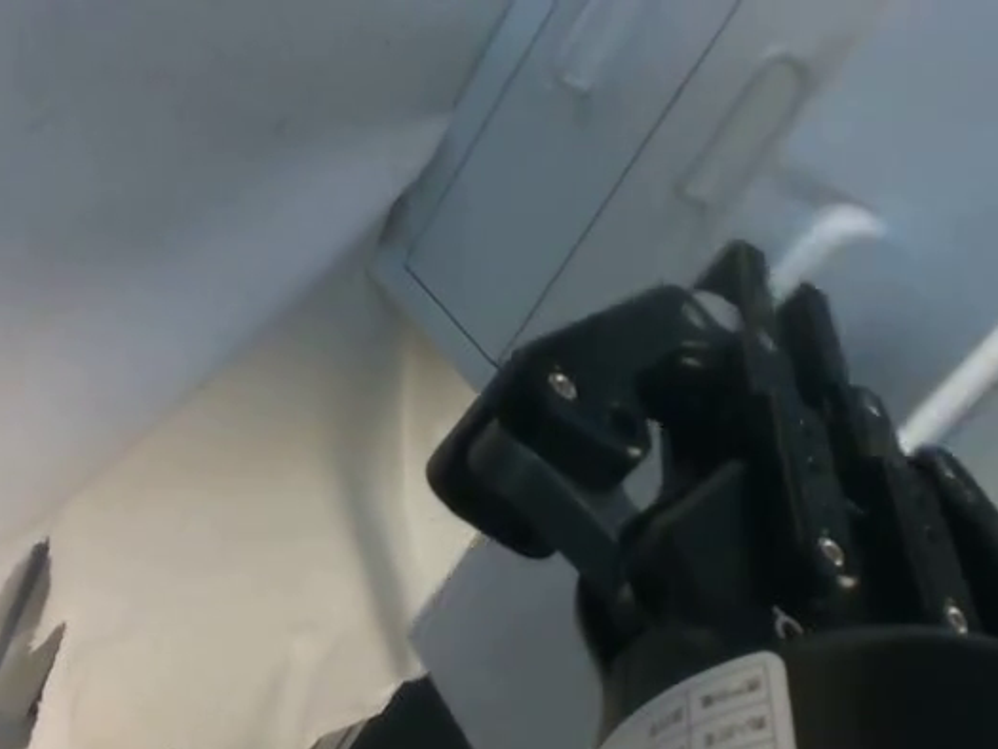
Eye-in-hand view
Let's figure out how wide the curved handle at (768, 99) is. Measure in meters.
0.023 m
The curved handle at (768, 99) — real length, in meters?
0.066 m
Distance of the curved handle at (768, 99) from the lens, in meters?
0.454 m
